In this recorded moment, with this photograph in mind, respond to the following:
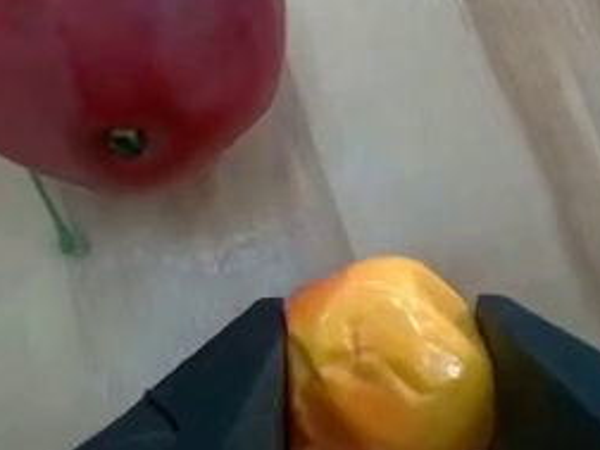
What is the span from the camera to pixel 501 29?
126 millimetres

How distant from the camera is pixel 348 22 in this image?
0.420 ft

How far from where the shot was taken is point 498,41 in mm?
126

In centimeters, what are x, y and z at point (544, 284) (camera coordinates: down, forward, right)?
(0.9, 11.8, 3.8)

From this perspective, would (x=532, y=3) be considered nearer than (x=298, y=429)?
No

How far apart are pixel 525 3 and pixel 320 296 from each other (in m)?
0.064

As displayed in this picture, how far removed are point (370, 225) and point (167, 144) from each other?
4.1cm

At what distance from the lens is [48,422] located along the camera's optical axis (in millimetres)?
119

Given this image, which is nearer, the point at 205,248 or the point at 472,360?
the point at 472,360

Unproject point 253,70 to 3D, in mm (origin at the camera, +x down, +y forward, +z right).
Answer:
(-19, 96, -6)

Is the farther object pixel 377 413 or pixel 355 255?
pixel 355 255

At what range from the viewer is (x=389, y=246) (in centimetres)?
12.1

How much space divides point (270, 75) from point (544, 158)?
1.91 inches

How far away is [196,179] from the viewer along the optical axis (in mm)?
124

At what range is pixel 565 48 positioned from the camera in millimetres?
125

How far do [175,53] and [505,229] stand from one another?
0.060 metres

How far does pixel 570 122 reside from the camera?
0.403 feet

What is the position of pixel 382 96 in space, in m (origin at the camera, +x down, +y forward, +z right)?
(-0.021, 0.125, 0.013)

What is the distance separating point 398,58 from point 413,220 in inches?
1.06

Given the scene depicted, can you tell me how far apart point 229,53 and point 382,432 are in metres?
0.048

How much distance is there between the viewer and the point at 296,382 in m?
0.095
